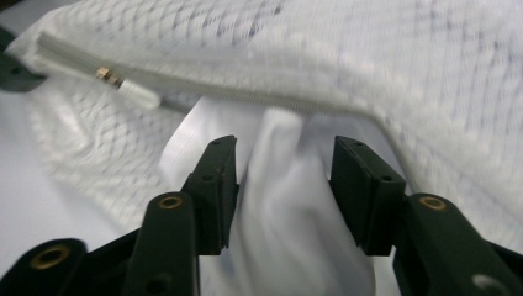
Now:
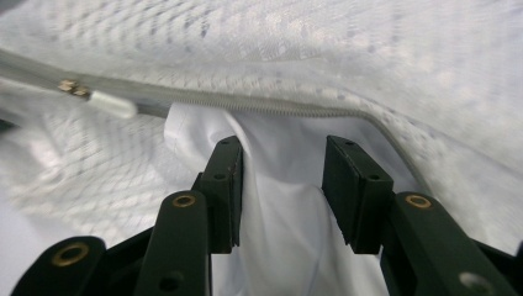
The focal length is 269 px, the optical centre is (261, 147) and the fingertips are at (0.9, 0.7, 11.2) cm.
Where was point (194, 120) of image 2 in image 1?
[215, 114]
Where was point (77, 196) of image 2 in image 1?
[103, 171]
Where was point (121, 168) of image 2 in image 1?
[145, 151]
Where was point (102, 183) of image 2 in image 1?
[127, 162]
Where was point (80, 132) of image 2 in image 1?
[112, 116]
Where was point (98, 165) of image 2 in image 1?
[126, 147]
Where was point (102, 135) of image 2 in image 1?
[131, 120]
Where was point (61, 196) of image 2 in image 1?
[89, 169]
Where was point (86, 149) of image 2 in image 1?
[117, 132]
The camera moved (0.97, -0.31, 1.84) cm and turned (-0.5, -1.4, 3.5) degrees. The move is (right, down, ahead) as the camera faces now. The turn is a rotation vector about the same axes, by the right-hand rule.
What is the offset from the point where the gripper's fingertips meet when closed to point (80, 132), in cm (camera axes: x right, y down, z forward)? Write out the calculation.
Match in image 1: (112, 116)
Lens distortion: small
Corrected for the turn = (112, 116) rotated by (0.5, 1.4, -3.5) degrees = (119, 123)
Shift in x = 119 - 80 = 39 px
Pixels from centre = 119 - 261 = -142 px
Depth = (focal length * move right - pixels from centre * move ahead) / shift = (269 * 0.97 - (-142) * 1.84) / 39 = (260.93 - (-261.28)) / 39 = 522.21 / 39 = 13.4 cm
Right of the camera = (x - centre x) * depth / focal length = (80 - 261) * 13.4 / 269 = -9.0 cm
Down from the camera = (y - centre y) * depth / focal length = (132 - 147) * 13.4 / 269 = -0.7 cm
From the fingertips = (right, down, depth) - fingertips = (-9.0, -0.7, 13.4) - (0.9, 0.7, 11.2) = (-9.9, -1.4, 2.2) cm
Between the fingers? no
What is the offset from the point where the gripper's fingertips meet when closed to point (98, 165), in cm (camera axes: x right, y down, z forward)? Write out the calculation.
Match in image 1: (126, 147)
Lens distortion: small
Corrected for the turn = (126, 147) rotated by (0.5, 1.4, -3.5) degrees = (134, 153)
Shift in x = 134 - 98 = 36 px
Pixels from centre = 134 - 261 = -127 px
Depth = (focal length * move right - pixels from centre * move ahead) / shift = (269 * 0.97 - (-127) * 1.84) / 36 = (260.93 - (-233.68)) / 36 = 494.61 / 36 = 13.7 cm
Right of the camera = (x - centre x) * depth / focal length = (98 - 261) * 13.7 / 269 = -8.3 cm
Down from the camera = (y - centre y) * depth / focal length = (165 - 147) * 13.7 / 269 = 0.9 cm
From the fingertips = (right, down, depth) - fingertips = (-8.3, 0.9, 13.7) - (0.9, 0.7, 11.2) = (-9.2, 0.2, 2.5) cm
Between the fingers? no
